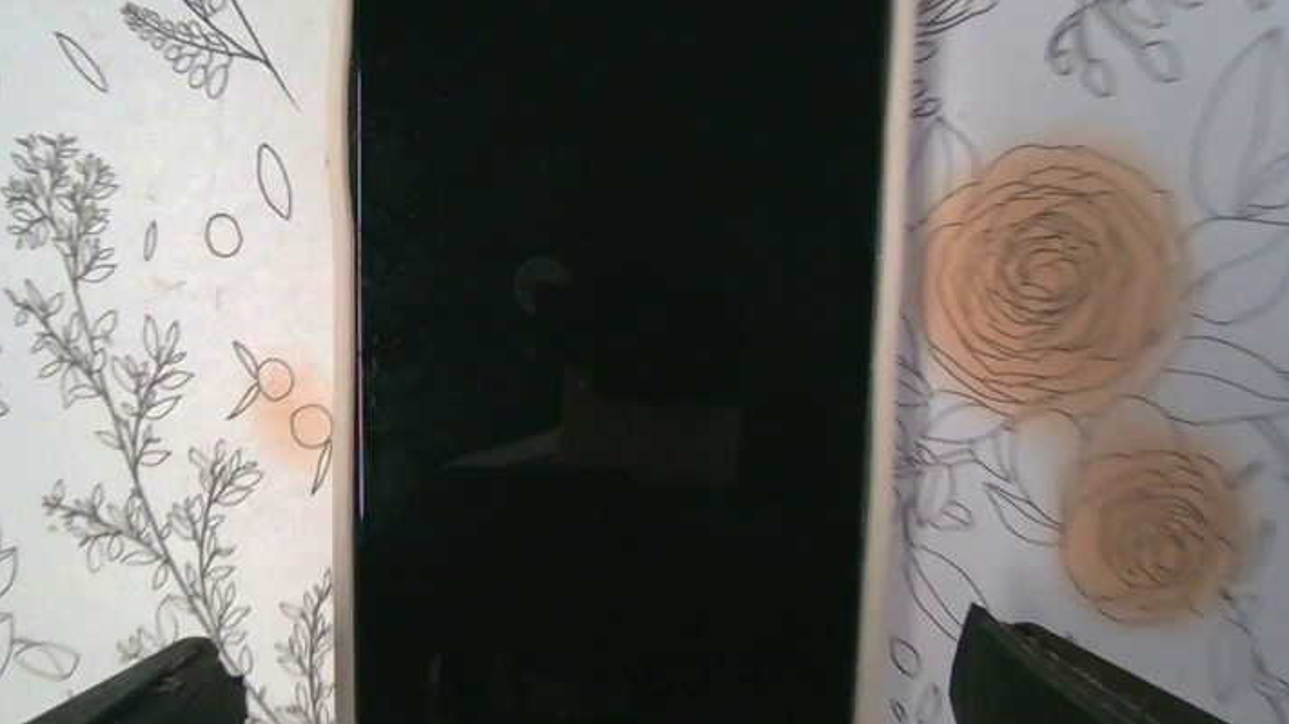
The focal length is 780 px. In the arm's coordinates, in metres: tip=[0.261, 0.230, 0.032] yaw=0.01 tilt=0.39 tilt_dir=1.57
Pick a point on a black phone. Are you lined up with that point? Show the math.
Black phone: at (618, 109)
Going straight down, the gripper lands at: (613, 618)
Gap right in the image ~ 0.002 m
Gap up in the image ~ 0.074 m
Image right, in the arm's axes = (cos(yaw), sin(yaw)) = (cos(0.01), sin(0.01)) = (1.000, 0.010)
Image up, in the arm's axes = (-sin(yaw), cos(yaw)) = (-0.010, 1.000)
Move = gap right * image right + gap up * image up = 0.002 * (1.000, 0.010) + 0.074 * (-0.010, 1.000) = (0.001, 0.074) m
New position = tip + move = (0.261, 0.230) + (0.001, 0.074) = (0.262, 0.304) m
Length of the move = sqrt(0.001**2 + 0.074**2) = 0.074 m
Lined up (within 0.02 m)? 0.074 >= 0.02, so no
